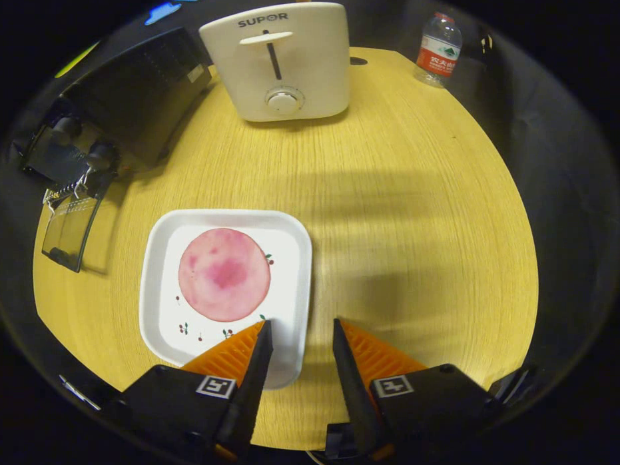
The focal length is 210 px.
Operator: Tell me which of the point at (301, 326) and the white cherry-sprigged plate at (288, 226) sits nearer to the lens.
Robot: The point at (301, 326).
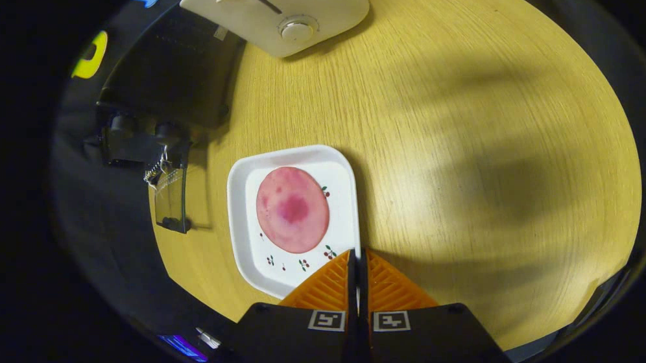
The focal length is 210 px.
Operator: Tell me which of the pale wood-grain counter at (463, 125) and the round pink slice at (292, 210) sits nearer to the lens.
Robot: The pale wood-grain counter.
